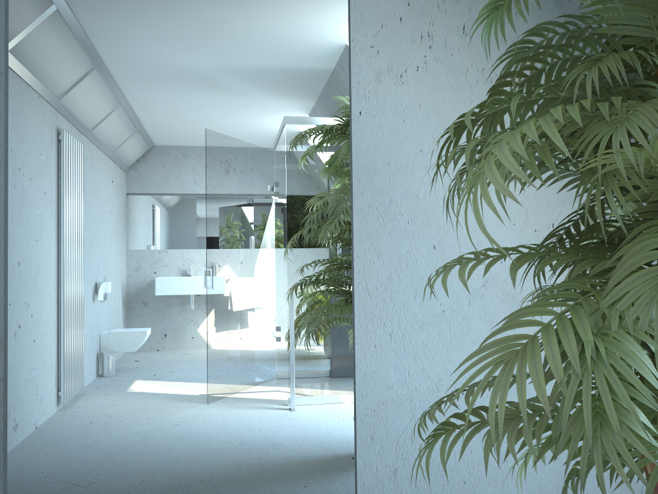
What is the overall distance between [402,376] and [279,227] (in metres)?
0.66

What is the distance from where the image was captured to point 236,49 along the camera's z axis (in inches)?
75.1

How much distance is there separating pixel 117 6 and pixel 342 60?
754 millimetres

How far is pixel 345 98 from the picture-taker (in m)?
1.97

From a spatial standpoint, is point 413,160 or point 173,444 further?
point 413,160

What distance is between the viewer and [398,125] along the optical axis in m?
1.98

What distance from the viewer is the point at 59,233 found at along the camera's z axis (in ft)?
5.88

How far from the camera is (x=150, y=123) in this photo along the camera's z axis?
1851mm

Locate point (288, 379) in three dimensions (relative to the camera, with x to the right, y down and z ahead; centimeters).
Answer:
(-14, 44, 190)

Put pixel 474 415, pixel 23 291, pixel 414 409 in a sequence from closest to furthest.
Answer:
1. pixel 474 415
2. pixel 23 291
3. pixel 414 409

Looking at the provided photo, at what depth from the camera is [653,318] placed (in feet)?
2.56

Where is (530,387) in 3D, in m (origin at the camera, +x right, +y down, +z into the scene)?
(0.72, 0.50, 2.04)

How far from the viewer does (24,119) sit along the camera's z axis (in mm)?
1785

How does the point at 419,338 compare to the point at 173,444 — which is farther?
the point at 419,338

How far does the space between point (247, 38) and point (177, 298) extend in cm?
90

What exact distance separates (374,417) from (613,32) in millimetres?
1374

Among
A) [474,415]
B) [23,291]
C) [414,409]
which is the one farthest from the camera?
[414,409]

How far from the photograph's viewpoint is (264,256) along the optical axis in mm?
1903

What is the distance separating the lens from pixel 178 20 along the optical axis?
1.88m

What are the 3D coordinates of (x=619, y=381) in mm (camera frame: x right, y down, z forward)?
(339, 156, 665)

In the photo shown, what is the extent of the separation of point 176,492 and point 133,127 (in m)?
1.18

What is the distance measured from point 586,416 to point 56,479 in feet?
5.49

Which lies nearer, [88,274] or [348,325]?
[88,274]
